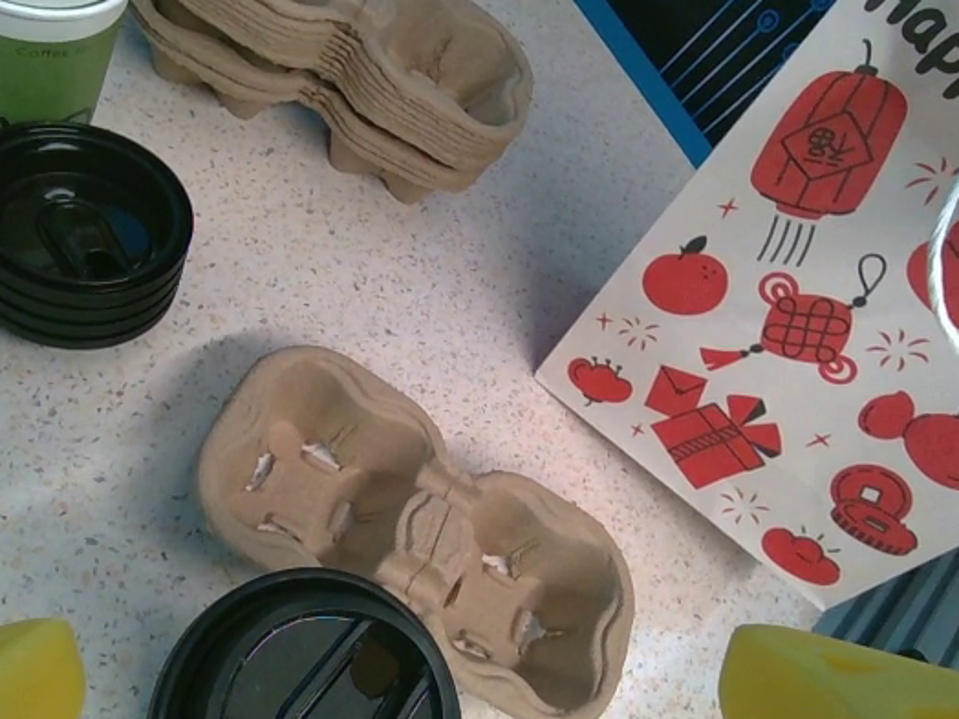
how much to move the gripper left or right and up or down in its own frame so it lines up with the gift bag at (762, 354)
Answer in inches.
6.9 inches to the right, 2.6 inches down
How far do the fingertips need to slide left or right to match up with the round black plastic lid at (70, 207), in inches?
5.5 inches to the left
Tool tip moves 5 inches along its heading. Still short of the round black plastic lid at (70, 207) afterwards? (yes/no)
Yes
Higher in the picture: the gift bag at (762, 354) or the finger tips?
The gift bag at (762, 354)
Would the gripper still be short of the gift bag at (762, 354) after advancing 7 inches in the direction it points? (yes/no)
Yes
